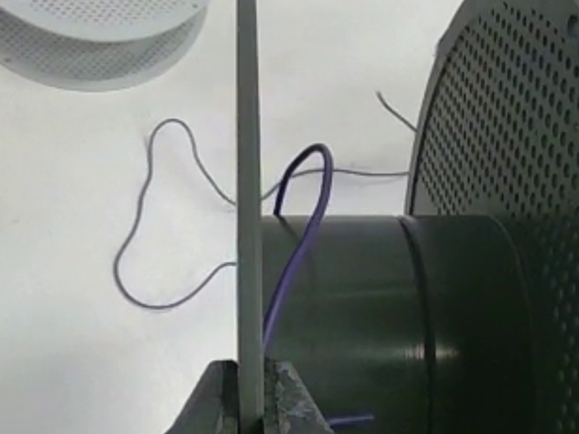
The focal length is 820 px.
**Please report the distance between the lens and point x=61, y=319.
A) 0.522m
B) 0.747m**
A

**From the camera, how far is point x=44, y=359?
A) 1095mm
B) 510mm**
B

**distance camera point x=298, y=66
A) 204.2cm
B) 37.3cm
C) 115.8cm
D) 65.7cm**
D

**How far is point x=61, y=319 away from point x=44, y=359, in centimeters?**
2.8cm.

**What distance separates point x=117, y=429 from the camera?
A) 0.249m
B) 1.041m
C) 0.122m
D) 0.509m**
D

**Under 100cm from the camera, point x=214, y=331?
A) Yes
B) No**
A

